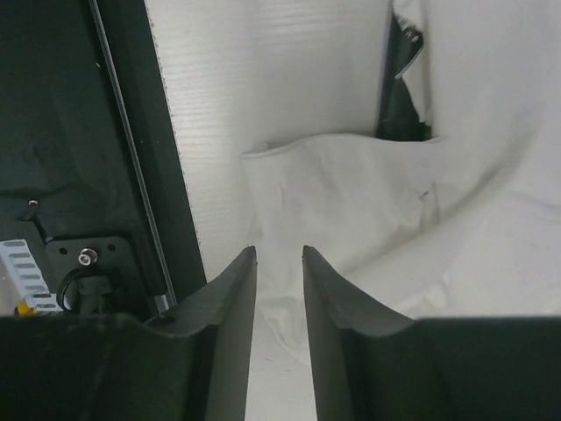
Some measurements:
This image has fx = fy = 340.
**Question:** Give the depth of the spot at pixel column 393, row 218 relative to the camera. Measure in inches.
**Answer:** 9.8

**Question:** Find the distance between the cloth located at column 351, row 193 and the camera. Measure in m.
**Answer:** 0.244

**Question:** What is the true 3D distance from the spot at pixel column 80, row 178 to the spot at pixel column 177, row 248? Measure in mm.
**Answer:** 88

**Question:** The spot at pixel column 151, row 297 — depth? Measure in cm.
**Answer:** 29.0

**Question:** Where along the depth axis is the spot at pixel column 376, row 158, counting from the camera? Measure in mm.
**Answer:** 232

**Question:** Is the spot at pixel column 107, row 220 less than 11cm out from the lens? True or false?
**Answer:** False.

